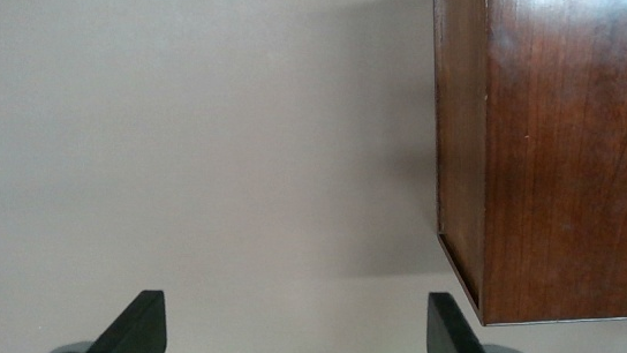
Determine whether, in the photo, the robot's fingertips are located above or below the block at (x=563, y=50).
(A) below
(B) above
(A)
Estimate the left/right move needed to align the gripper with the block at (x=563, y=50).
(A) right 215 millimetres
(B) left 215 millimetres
(A)
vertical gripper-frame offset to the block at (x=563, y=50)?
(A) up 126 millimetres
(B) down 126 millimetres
(A)
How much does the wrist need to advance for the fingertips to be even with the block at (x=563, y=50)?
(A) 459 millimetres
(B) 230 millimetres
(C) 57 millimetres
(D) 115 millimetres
(B)
